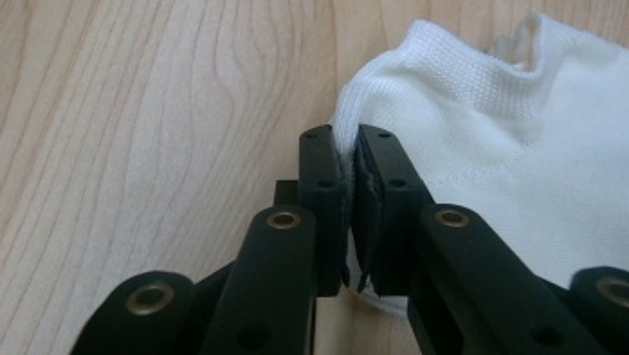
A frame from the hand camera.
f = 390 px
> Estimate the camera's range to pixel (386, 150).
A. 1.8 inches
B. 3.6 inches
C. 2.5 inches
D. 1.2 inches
B
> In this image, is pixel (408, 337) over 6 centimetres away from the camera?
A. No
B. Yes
B
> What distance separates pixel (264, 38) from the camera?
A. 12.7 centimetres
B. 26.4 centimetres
A
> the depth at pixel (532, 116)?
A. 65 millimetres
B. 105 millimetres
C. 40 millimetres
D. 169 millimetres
B
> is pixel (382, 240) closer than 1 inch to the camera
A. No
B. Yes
A
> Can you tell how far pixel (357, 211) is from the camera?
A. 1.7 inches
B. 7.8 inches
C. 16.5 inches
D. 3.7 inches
D
